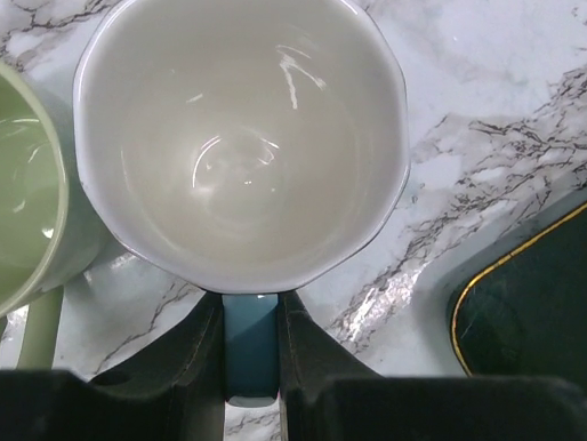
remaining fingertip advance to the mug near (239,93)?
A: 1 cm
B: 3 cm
B
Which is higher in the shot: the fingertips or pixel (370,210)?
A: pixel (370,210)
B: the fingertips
A
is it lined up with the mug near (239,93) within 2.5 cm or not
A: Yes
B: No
B
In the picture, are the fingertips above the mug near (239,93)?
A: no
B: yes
A
